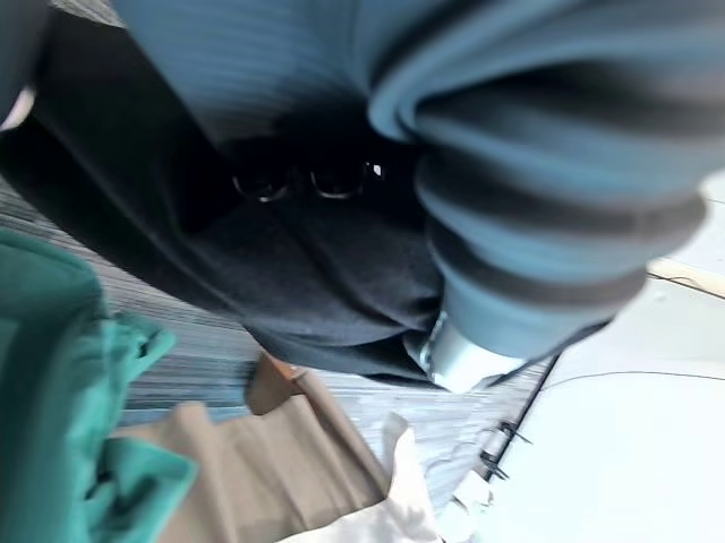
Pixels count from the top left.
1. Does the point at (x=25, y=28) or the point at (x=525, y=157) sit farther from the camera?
The point at (x=25, y=28).
